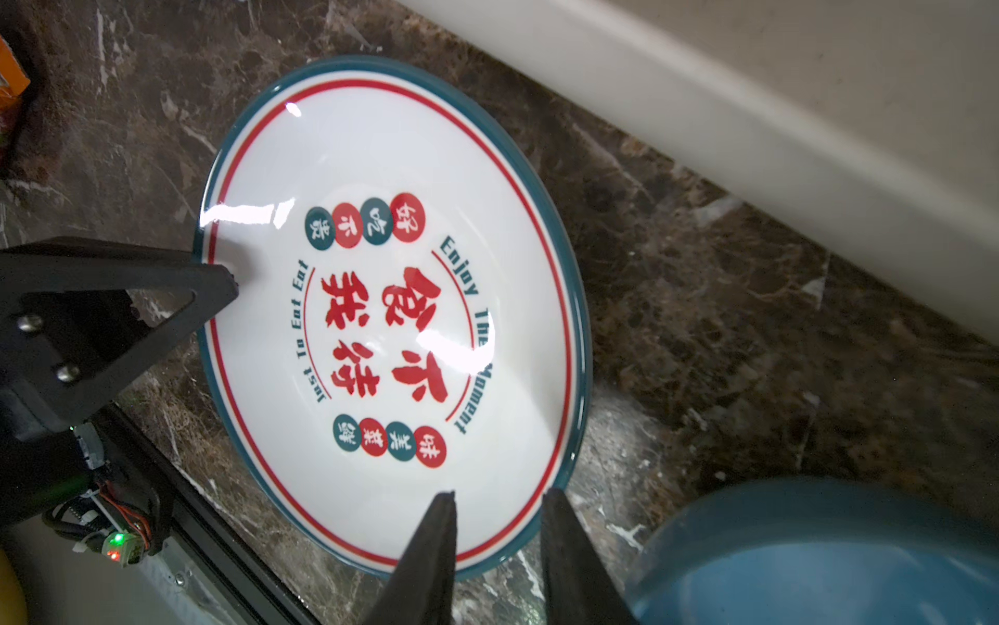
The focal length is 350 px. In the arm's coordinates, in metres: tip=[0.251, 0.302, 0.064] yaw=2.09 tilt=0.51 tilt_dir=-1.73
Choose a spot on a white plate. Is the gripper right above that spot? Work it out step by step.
White plate: pixel (389, 335)
Spot straight below the gripper: (533, 446)
Error right in the image ≈ -0.071 m
Error up in the image ≈ 0.030 m
Image right, in the arm's axes = (cos(yaw), sin(yaw)) = (cos(2.09), sin(2.09)) = (-0.496, 0.868)
Image up, in the arm's axes = (-sin(yaw), cos(yaw)) = (-0.868, -0.496)
Move = error right × image right + error up × image up = -0.071 × (-0.496, 0.868) + 0.030 × (-0.868, -0.496) = (0.009, -0.077) m
Goal = tip + move = (0.251, 0.302) + (0.009, -0.077) = (0.260, 0.225) m
Length of the move = √(0.009² + (-0.077)²) = 0.078 m
Lined up (within 0.02 m)? 0.078 ≥ 0.02, so no
